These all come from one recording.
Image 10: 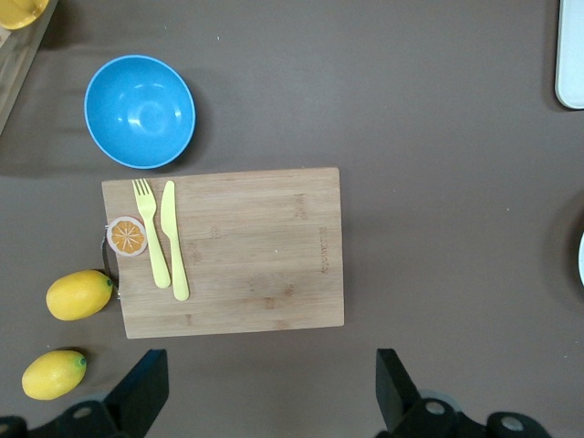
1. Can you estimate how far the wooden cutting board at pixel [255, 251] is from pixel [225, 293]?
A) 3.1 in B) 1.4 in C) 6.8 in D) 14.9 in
A
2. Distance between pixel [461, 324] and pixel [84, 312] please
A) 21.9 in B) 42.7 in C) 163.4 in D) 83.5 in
A
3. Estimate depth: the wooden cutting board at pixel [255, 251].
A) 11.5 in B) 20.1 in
B
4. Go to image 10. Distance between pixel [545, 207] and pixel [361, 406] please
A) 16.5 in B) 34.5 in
A
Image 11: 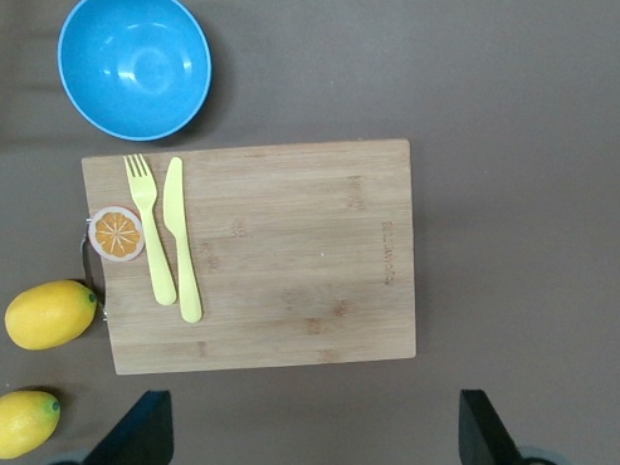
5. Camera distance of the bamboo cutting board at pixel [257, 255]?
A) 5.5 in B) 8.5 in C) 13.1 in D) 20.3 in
D
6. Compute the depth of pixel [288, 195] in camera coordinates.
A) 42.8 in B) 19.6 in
B
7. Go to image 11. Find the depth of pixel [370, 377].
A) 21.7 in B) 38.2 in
A
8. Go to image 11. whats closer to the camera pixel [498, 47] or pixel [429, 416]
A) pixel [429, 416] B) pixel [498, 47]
B
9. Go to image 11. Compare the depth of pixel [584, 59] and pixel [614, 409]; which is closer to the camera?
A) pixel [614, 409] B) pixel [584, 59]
B
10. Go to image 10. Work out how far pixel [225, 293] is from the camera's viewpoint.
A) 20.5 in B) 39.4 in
A
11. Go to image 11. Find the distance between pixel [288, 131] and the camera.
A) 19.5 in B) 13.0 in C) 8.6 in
A
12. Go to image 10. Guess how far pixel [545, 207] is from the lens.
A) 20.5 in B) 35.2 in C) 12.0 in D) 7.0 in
A
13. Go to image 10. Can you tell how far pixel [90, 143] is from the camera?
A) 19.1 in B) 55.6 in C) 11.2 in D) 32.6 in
A
